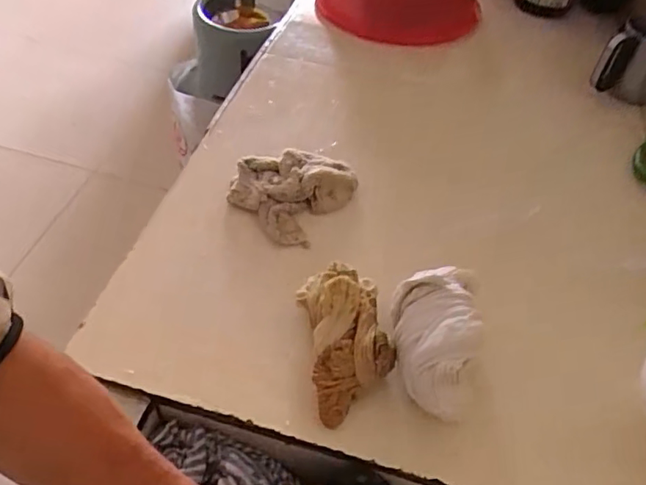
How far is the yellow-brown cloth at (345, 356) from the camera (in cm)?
51.2
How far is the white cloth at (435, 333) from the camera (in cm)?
49.8
